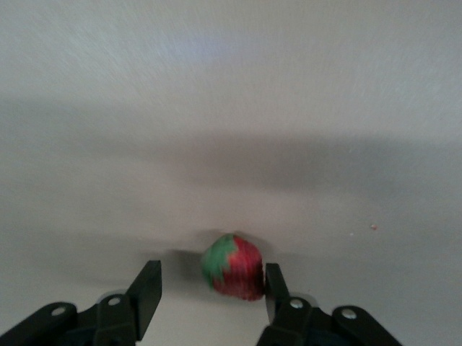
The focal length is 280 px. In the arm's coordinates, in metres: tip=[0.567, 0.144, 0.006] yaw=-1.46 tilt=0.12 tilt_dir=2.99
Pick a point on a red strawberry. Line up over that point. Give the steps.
Red strawberry: at (232, 262)
Going straight down, the gripper lands at: (214, 275)
Error right in the image: about 0.011 m
Error up in the image: about 0.019 m
Image right, in the arm's axes = (cos(yaw), sin(yaw)) = (cos(-1.46), sin(-1.46)) = (0.111, -0.994)
Image up, in the arm's axes = (-sin(yaw), cos(yaw)) = (0.994, 0.111)
Move = error right * image right + error up * image up = 0.011 * (0.111, -0.994) + 0.019 * (0.994, 0.111) = (0.020, -0.009) m
Goal = tip + move = (0.567, 0.144) + (0.020, -0.009) = (0.587, 0.135) m
Distance to move = sqrt(0.020^2 + (-0.009)^2) = 0.022 m
Already lined up (within 0.02 m)? 0.022 >= 0.02, so no
